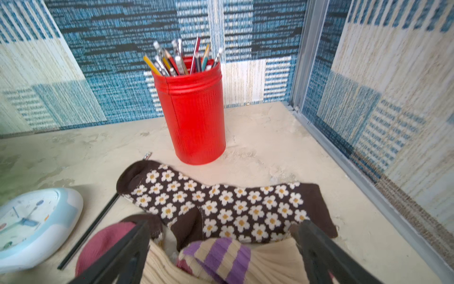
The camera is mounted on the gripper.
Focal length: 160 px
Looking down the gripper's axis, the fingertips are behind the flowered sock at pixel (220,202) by 11.2 centimetres.
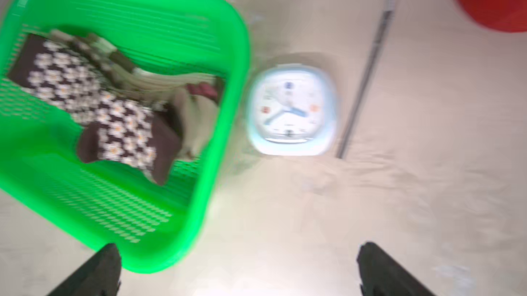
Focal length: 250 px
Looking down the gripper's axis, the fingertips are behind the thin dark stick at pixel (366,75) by 21.8 centimetres.
